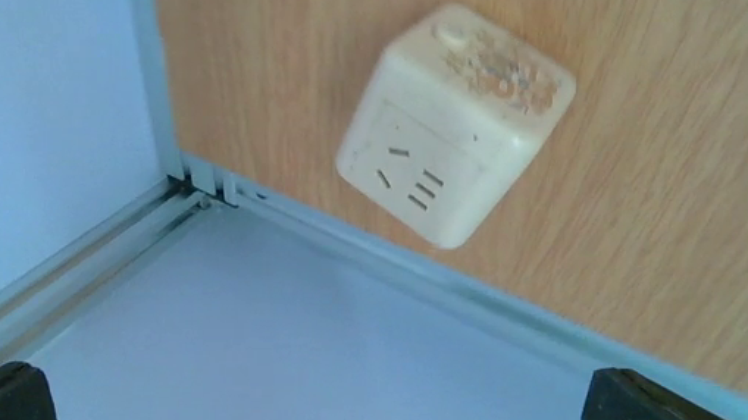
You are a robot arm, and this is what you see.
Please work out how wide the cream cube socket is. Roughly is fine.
Something like 55 mm.
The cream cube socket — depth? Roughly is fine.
Maybe 173 mm.
